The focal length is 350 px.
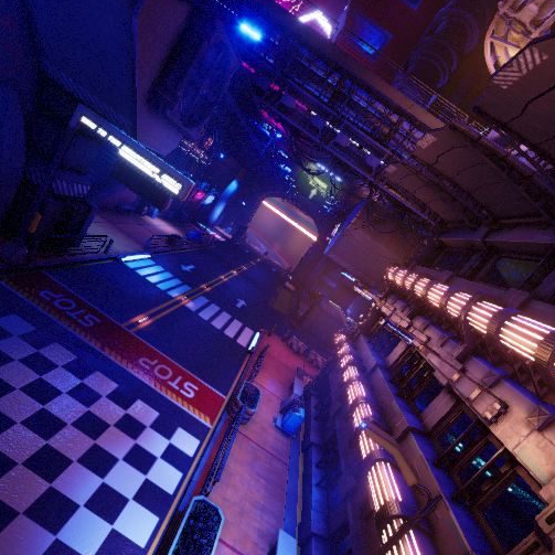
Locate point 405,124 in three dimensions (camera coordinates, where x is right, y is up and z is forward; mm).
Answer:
(9012, 10695, 26429)

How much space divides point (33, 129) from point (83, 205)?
12.9 feet

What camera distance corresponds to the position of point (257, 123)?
26598 millimetres

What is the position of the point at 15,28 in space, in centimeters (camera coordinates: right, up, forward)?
(-995, 937, 1396)

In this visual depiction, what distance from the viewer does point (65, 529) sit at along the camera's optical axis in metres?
7.35

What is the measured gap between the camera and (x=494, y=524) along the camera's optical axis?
6716 millimetres

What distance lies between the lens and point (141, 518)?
28.3ft

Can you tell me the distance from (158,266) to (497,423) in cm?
2389

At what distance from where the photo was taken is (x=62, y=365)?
11709mm

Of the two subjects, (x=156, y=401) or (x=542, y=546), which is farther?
(x=156, y=401)

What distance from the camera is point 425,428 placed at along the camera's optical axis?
10.0 meters

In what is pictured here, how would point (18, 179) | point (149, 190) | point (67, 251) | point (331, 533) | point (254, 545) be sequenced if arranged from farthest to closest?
point (67, 251) → point (18, 179) → point (149, 190) → point (331, 533) → point (254, 545)

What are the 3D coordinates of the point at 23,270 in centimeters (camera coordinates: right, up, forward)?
(-1124, 23, 1532)

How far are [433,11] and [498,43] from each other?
55.4 m

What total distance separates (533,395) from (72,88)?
19475 millimetres

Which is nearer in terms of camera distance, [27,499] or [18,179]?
[27,499]

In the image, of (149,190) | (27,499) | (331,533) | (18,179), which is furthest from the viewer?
(18,179)

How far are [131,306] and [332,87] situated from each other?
2134cm

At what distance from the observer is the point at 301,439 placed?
54.6 feet

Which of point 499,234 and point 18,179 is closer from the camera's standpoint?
point 499,234

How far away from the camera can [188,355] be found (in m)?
17.5

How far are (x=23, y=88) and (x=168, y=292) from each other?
490 inches

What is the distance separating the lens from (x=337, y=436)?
45.2ft
